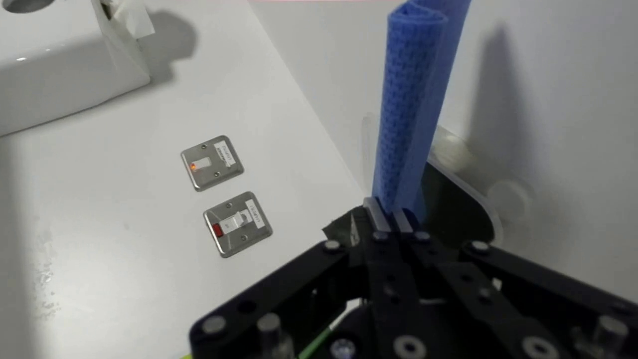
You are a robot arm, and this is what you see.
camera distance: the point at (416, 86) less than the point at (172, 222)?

yes

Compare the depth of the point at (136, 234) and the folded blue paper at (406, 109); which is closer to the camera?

folded blue paper at (406, 109)

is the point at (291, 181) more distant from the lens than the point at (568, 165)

yes

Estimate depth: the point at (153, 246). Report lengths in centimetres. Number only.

55

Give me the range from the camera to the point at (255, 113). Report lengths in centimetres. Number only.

65

